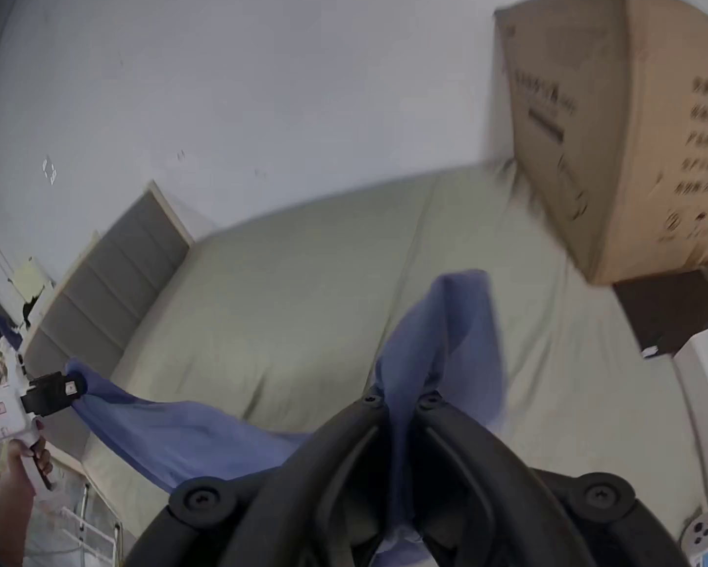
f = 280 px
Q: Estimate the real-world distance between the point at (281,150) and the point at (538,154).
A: 33.0 in
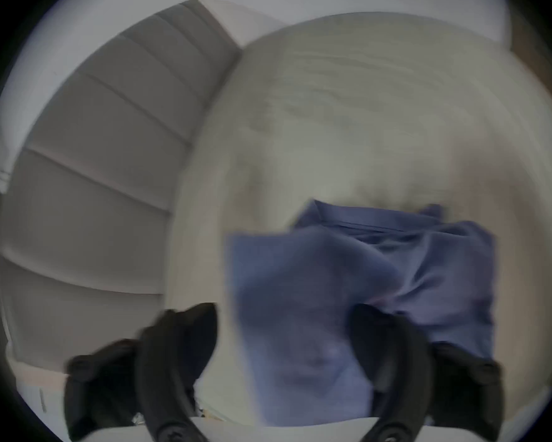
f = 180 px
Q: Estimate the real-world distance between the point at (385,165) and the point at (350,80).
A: 7.2 in
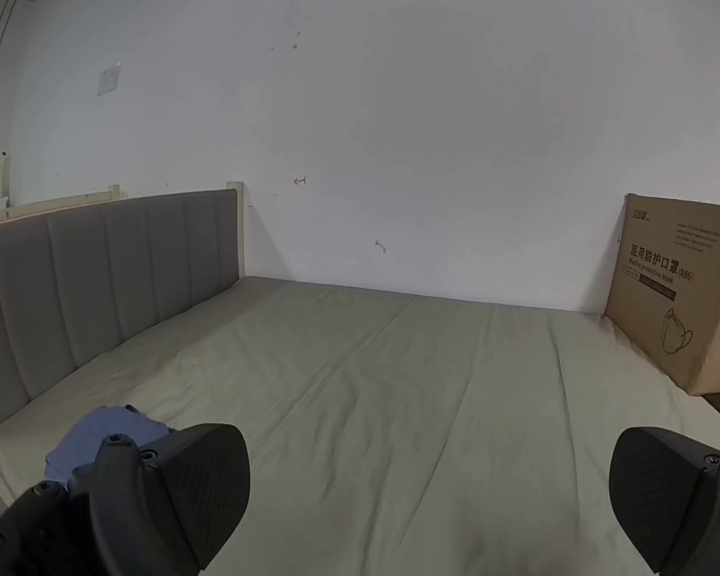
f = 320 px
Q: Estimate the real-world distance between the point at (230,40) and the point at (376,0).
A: 25.3 in
